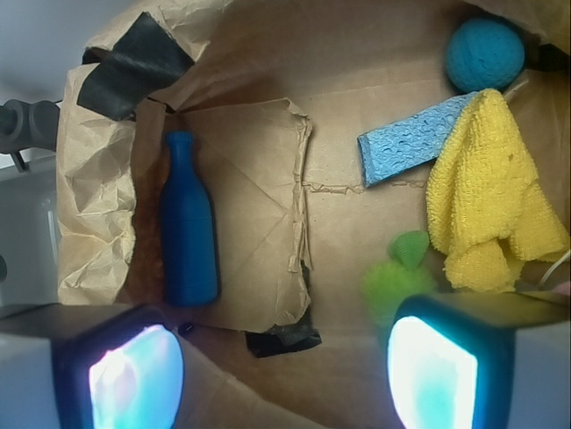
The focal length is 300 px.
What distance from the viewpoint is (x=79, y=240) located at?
0.116 metres

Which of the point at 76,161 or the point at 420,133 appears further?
the point at 420,133

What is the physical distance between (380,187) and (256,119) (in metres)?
0.089

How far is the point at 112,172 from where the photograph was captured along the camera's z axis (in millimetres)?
108

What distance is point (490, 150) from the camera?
123 mm

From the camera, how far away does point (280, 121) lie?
0.186 meters

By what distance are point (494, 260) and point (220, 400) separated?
0.137 metres

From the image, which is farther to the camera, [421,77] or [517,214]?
[421,77]

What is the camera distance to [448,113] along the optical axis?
14.8cm

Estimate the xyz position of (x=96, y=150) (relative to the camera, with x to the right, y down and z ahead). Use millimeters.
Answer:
(-61, -23, 99)

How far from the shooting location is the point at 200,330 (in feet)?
0.680

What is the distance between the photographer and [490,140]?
0.402ft

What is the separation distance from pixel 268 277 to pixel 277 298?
0.015 metres

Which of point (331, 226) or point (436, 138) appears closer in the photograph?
point (436, 138)

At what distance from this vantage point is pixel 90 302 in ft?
0.323

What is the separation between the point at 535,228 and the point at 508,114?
0.054m

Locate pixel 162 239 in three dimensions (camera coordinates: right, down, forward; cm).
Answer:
(-6.9, 1.3, 18.6)
